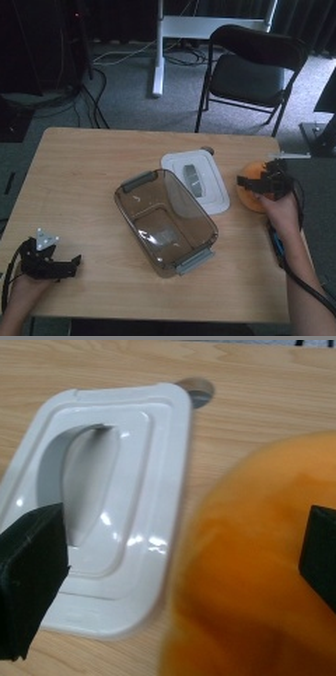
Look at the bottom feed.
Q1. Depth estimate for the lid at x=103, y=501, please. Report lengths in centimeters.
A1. 24.7 centimetres

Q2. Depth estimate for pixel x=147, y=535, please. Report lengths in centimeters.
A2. 22.6 centimetres

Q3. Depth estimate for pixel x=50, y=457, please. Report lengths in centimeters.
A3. 22.8 centimetres

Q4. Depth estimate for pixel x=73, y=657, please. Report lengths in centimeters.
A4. 19.9 centimetres

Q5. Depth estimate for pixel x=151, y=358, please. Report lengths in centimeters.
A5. 34.9 centimetres

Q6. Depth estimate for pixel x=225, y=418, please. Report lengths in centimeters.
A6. 28.2 centimetres

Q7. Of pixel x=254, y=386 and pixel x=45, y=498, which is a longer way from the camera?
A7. pixel x=254, y=386

